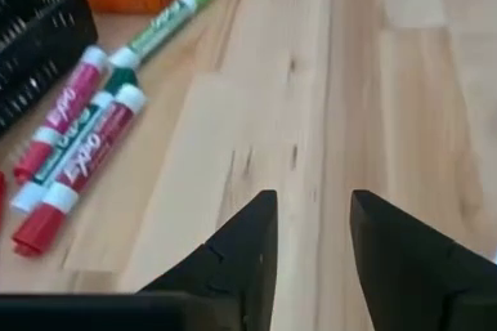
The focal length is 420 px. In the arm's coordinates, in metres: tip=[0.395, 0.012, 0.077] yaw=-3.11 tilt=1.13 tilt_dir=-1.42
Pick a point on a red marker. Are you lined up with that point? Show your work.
Red marker: pixel (35, 236)
Spot straight below the gripper: (359, 327)
Gap right in the picture: about -0.161 m
Gap up in the picture: about 0.053 m
Picture right, in the arm's axes = (cos(yaw), sin(yaw)) = (cos(-3.11), sin(-3.11)) = (-1.000, -0.032)
Picture up, in the arm's axes = (-sin(yaw), cos(yaw)) = (0.032, -1.000)
Move = gap right * picture right + gap up * picture up = -0.161 * (-1.000, -0.032) + 0.053 * (0.032, -1.000) = (0.163, -0.048) m
Goal = tip + move = (0.395, 0.012) + (0.163, -0.048) = (0.558, -0.036) m
Distance to move = sqrt(0.163^2 + (-0.048)^2) = 0.170 m
Lined up (within 0.02 m)? 0.170 >= 0.02, so no
